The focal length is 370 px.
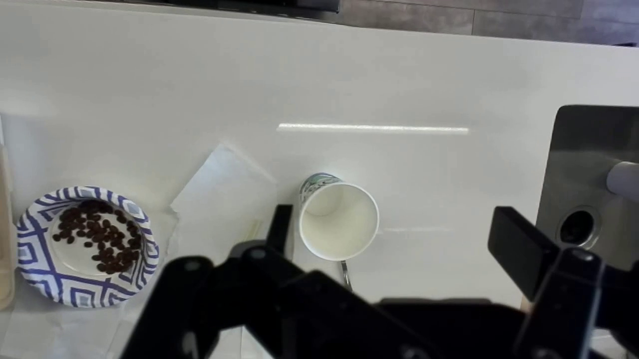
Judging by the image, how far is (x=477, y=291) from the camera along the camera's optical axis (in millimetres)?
591

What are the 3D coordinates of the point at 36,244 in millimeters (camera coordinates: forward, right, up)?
(423, -330, -74)

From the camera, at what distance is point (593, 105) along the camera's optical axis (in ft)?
1.779

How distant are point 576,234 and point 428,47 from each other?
407 millimetres

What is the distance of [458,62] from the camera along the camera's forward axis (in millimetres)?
485

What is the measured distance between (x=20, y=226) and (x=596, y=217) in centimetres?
80.7

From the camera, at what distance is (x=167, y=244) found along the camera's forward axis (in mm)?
472

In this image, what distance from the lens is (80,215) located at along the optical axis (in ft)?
1.451

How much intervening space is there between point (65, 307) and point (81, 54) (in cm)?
31.2

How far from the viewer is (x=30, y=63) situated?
39.6cm

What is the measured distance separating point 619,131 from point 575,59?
14.5 centimetres

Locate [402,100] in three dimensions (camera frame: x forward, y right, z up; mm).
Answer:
(484, 106, 106)

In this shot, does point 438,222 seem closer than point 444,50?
No

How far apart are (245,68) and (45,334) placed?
42.4 cm

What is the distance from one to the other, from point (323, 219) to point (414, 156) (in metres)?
0.156

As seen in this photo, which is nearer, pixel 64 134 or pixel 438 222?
pixel 64 134

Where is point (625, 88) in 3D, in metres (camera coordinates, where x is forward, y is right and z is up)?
(0.545, 0.450, 0.137)

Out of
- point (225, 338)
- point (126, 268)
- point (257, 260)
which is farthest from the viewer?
point (225, 338)

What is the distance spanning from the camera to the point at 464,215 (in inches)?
21.59

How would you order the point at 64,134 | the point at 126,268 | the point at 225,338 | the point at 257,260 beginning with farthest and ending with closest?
the point at 225,338 → the point at 126,268 → the point at 64,134 → the point at 257,260

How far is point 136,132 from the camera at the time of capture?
17.06 inches

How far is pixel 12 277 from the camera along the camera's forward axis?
39.6cm

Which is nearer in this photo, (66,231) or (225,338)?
(66,231)
